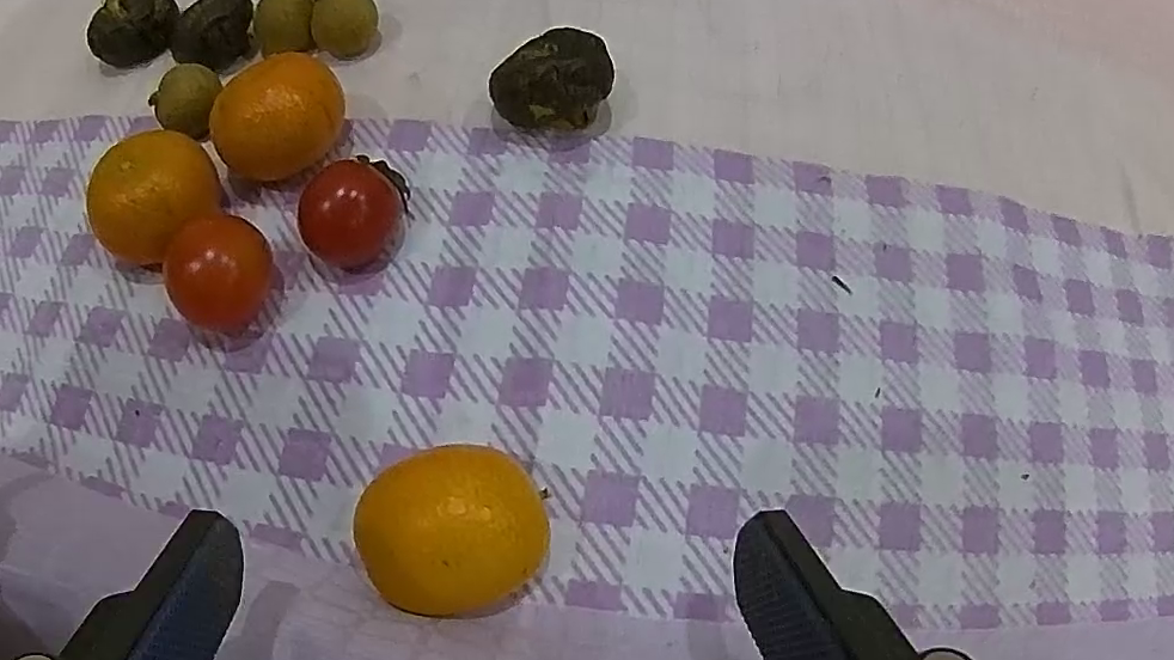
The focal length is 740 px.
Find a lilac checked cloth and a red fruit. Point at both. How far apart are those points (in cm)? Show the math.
Lilac checked cloth: at (1008, 414), depth ≈ 17.9 cm
Red fruit: at (350, 208), depth ≈ 19.5 cm
Gap across the image ≈ 19.9 cm
Depth gap = 19.5 − 17.9 = 1.6 cm
Distance = √(gap across the image² + depth gap²) = √(19.9² + 1.6²) = 20.0 cm
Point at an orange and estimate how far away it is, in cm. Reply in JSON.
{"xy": [277, 116], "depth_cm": 20.2}
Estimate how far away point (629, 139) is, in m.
0.23
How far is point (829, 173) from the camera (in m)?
0.22
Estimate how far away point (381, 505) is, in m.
0.15
